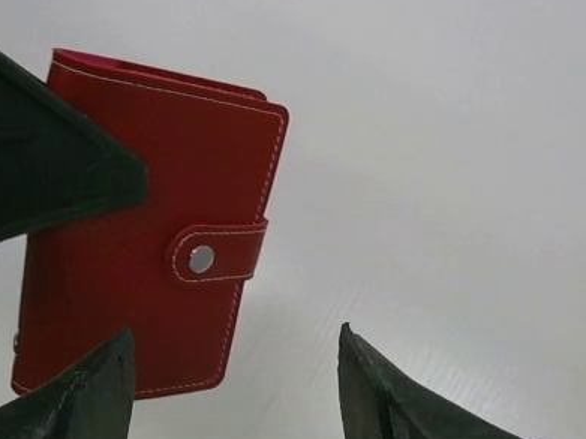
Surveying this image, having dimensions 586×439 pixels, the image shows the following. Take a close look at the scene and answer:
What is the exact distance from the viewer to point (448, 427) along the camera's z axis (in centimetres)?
8.6

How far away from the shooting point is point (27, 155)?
0.142 metres

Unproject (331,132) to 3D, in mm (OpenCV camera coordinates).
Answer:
(28, -63, 442)

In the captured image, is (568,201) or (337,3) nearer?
(568,201)

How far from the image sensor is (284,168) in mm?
432

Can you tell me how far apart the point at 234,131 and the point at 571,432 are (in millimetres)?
340

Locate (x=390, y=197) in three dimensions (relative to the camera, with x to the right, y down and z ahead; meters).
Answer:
(0.069, -0.015, 0.431)

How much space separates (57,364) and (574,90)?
42.9 cm

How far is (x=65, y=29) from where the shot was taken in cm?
45.2

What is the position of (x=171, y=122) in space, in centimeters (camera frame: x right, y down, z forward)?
(-3.5, -2.8, 16.9)

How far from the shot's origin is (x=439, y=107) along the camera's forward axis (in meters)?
0.452

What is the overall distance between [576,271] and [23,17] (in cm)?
45.2

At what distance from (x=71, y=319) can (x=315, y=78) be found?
32.3 centimetres

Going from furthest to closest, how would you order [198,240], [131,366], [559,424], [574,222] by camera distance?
[574,222] → [559,424] → [198,240] → [131,366]

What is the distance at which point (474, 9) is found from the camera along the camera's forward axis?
18.77 inches

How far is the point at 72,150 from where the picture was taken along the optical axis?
0.491 feet

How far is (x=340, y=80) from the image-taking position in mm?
453

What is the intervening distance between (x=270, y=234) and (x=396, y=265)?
91mm

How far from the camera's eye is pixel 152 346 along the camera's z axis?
188 millimetres

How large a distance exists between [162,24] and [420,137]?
213mm

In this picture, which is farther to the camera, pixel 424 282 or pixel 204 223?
pixel 424 282

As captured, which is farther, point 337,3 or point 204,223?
point 337,3

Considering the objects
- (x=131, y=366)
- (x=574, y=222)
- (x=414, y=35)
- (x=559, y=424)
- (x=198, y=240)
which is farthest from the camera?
(x=414, y=35)
